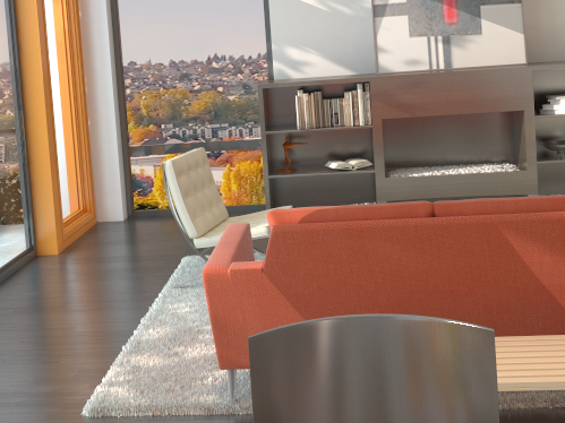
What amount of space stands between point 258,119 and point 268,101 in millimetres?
309

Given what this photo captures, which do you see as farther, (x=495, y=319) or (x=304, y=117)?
(x=304, y=117)

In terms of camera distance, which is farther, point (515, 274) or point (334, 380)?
point (515, 274)

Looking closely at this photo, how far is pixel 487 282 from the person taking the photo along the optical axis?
13.2ft

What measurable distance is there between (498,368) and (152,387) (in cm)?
163

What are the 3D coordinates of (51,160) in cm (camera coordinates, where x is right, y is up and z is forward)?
(-175, 39, 752)

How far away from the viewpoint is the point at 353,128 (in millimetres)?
8077

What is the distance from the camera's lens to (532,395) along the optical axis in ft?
13.9

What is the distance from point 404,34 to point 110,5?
2592 mm

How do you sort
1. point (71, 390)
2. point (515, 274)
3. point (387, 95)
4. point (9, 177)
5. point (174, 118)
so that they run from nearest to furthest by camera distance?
point (515, 274) → point (71, 390) → point (9, 177) → point (387, 95) → point (174, 118)

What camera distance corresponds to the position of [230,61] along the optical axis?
8.79 metres

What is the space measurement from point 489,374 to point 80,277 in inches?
202

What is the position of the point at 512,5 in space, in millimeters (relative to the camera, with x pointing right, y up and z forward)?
(1867, 1684, 8226)

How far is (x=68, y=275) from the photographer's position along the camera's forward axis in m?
6.91

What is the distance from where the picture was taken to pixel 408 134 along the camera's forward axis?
26.5 ft

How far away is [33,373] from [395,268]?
1.95 m

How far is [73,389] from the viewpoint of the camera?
4640mm

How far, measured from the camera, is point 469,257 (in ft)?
13.1

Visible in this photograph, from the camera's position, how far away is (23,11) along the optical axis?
729cm

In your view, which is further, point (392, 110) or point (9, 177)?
point (392, 110)

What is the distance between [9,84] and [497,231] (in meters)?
4.41

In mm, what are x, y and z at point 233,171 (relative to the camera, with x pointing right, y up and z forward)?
(-435, 359, 8959)

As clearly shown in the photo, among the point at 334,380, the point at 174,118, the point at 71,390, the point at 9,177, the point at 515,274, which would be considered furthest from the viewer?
the point at 174,118
